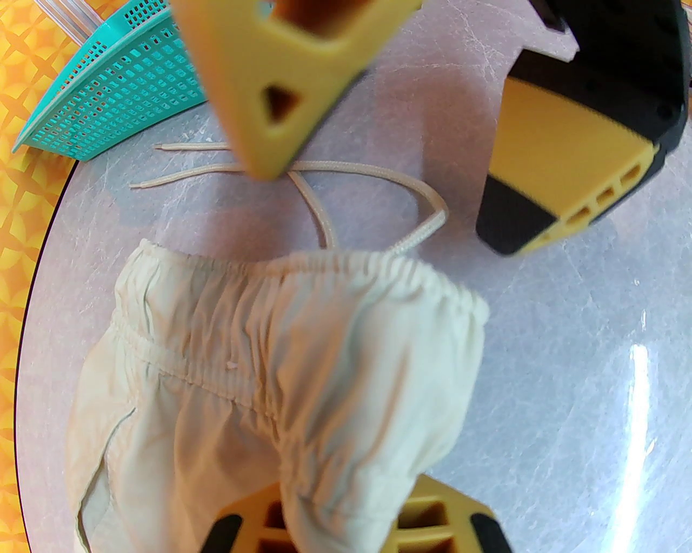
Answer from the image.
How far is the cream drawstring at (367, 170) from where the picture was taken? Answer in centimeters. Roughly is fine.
17
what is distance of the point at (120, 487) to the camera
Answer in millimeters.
152
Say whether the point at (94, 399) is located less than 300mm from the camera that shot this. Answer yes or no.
Yes.
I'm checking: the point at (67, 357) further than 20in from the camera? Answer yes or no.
No.
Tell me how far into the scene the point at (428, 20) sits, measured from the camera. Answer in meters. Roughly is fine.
0.20
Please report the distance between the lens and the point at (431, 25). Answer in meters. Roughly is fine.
0.19
